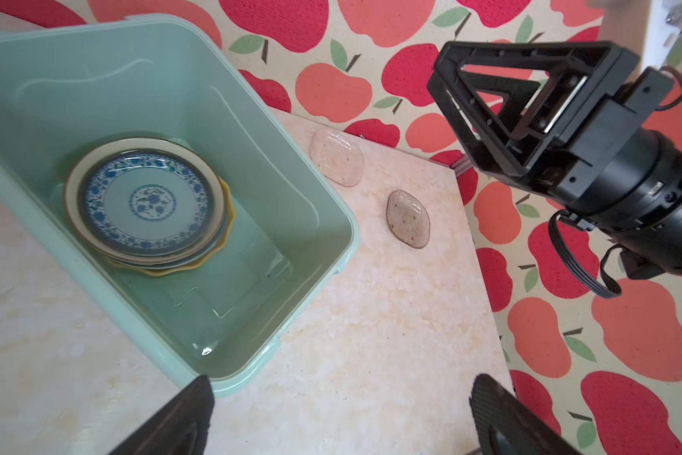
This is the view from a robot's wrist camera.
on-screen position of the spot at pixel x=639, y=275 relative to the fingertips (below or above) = above
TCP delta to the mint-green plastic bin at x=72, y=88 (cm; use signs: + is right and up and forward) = [-29, 9, 27]
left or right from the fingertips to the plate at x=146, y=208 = left
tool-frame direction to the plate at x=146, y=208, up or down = down
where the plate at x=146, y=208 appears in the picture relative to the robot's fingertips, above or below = above
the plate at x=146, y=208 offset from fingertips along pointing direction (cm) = 29
